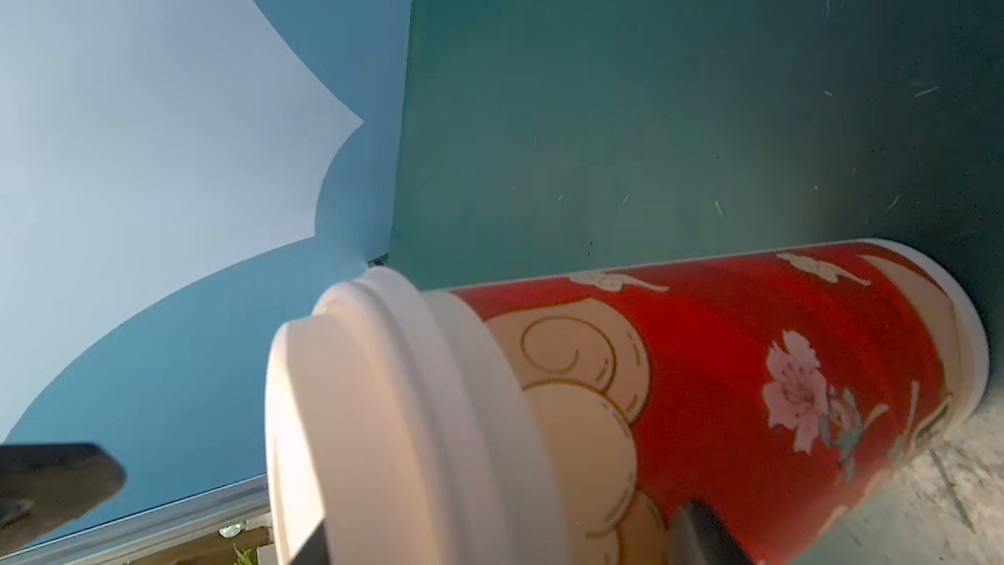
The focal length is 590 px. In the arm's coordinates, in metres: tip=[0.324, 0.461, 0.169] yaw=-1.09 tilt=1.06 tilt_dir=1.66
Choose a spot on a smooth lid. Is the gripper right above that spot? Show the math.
Smooth lid: pixel (417, 491)
Going straight down, the gripper lands at: (952, 375)
Error right in the image: about 0.008 m, after correcting for the viewing angle (in raw pixels, the point is left of the landing spot)
Error up in the image: about 0.020 m, after correcting for the viewing angle (in raw pixels, the point is below the landing spot)
Image right, in the arm's axes = (cos(yaw), sin(yaw)) = (cos(-1.09), sin(-1.09)) = (0.462, -0.887)
Image up, in the arm's axes = (-sin(yaw), cos(yaw)) = (0.887, 0.462)
Move = error right * image right + error up * image up = 0.008 * (0.462, -0.887) + 0.020 * (0.887, 0.462) = (0.021, 0.002) m
Target = tip + move = (0.324, 0.461) + (0.021, 0.002) = (0.345, 0.463) m
Distance to move = sqrt(0.021^2 + 0.002^2) = 0.021 m
Lined up (within 0.02 m)? 0.021 >= 0.02, so no
